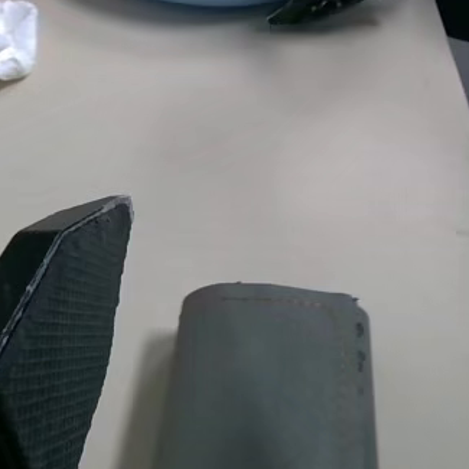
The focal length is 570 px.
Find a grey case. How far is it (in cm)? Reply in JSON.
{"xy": [269, 406], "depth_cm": 15.0}
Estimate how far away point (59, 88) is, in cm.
27.2
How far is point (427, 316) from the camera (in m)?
0.208
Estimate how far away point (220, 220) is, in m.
0.229
